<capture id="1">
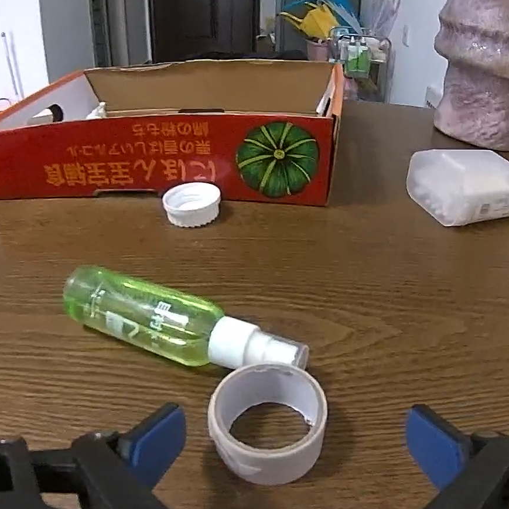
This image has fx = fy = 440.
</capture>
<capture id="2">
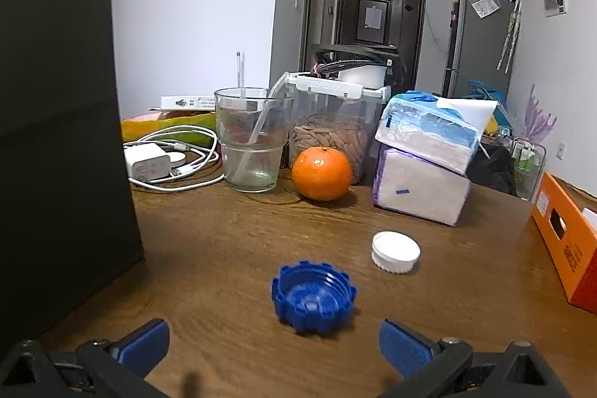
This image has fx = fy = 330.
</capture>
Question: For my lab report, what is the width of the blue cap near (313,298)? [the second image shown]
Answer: 54 mm.

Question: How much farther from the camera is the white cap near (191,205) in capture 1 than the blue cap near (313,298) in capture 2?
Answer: 79 mm.

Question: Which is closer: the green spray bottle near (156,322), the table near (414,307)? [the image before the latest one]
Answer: The green spray bottle.

